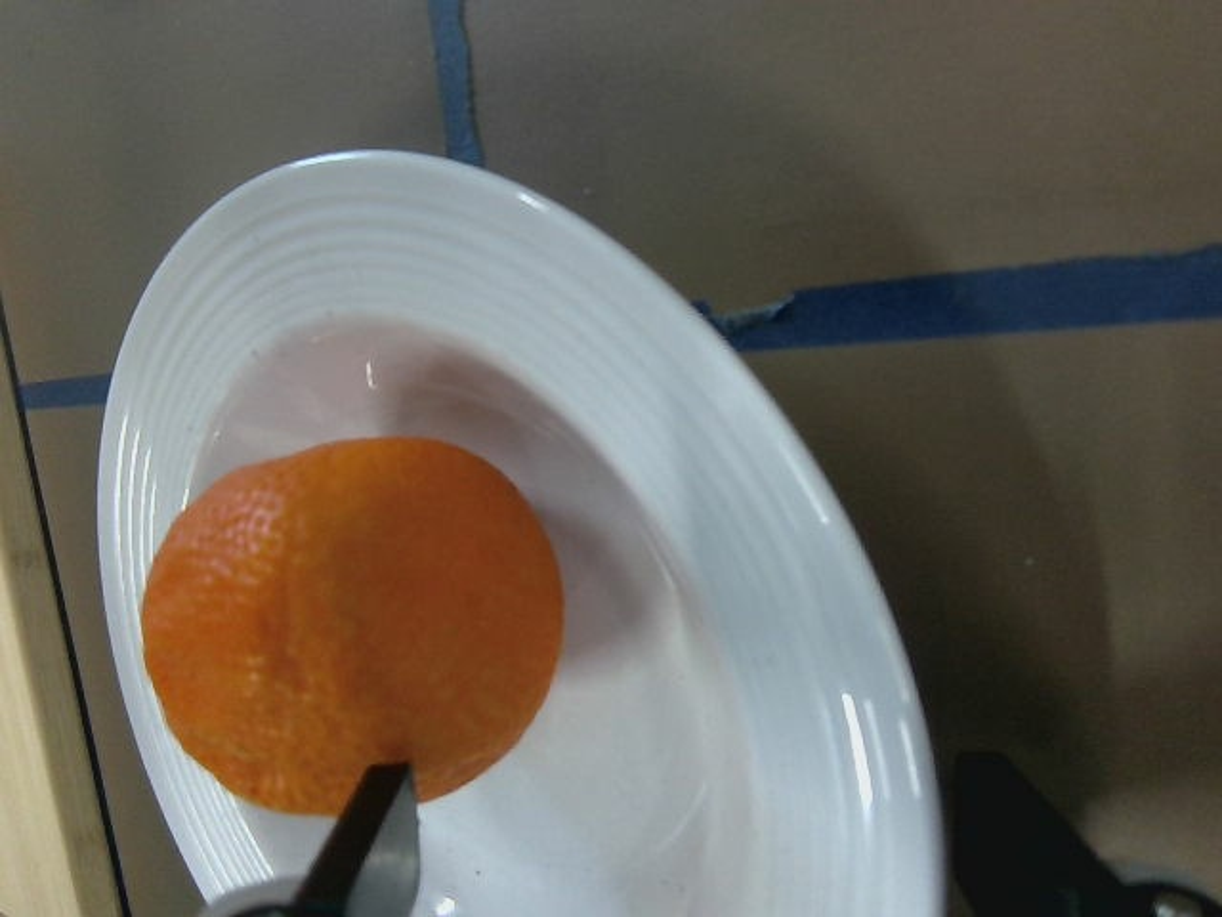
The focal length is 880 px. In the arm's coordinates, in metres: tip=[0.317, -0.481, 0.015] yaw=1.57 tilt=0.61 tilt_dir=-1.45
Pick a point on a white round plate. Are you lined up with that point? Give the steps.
White round plate: pixel (722, 755)
Going straight down, the gripper lands at: (703, 765)
Gap right in the image ≈ 0.006 m
Gap up in the image ≈ 0.006 m
Image right, in the arm's axes = (cos(yaw), sin(yaw)) = (cos(1.57), sin(1.57)) = (0.001, 1.000)
Image up, in the arm's axes = (-sin(yaw), cos(yaw)) = (-1.000, 0.001)
Move = gap right · image right + gap up · image up = 0.006 · (0.001, 1.000) + 0.006 · (-1.000, 0.001) = (-0.006, 0.006) m
New position = tip + move = (0.317, -0.481) + (-0.006, 0.006) = (0.311, -0.475) m
Length of the move = √((-0.006)² + 0.006²) = 0.008 m
Lined up (within 0.02 m)? 0.008 < 0.02, so yes
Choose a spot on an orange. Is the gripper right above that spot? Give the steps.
Orange: pixel (354, 606)
Going straight down, the gripper lands at: (703, 765)
Gap right in the image ≈ -0.035 m
Gap up in the image ≈ 0.040 m
Image right, in the arm's axes = (cos(yaw), sin(yaw)) = (cos(1.57), sin(1.57)) = (0.001, 1.000)
Image up, in the arm's axes = (-sin(yaw), cos(yaw)) = (-1.000, 0.001)
Move = gap right · image right + gap up · image up = -0.035 · (0.001, 1.000) + 0.040 · (-1.000, 0.001) = (-0.040, -0.035) m
New position = tip + move = (0.317, -0.481) + (-0.040, -0.035) = (0.277, -0.516) m
Length of the move = √((-0.040)² + (-0.035)²) = 0.053 m
Lined up (within 0.02 m)? 0.053 ≥ 0.02, so no
